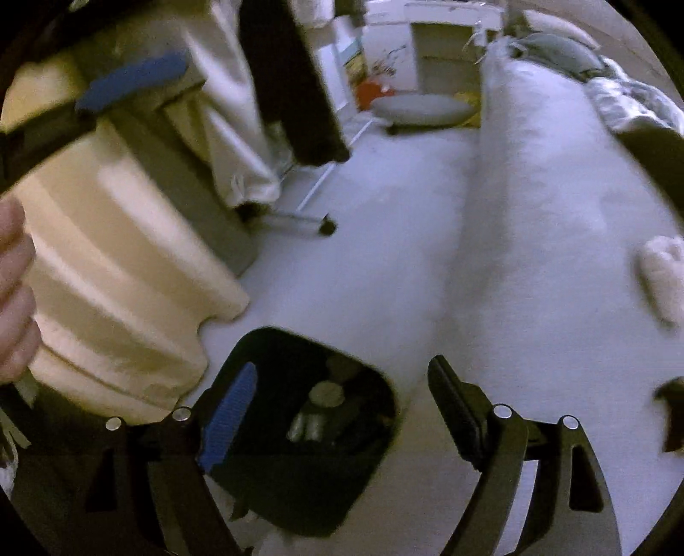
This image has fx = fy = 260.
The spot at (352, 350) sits 582mm from the camera.
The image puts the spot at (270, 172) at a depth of 466mm.
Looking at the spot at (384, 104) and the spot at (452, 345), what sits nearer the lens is the spot at (452, 345).
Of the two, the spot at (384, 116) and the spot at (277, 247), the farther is the spot at (384, 116).
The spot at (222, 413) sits 76mm from the camera.
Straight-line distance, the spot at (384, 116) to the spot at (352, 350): 1020mm.
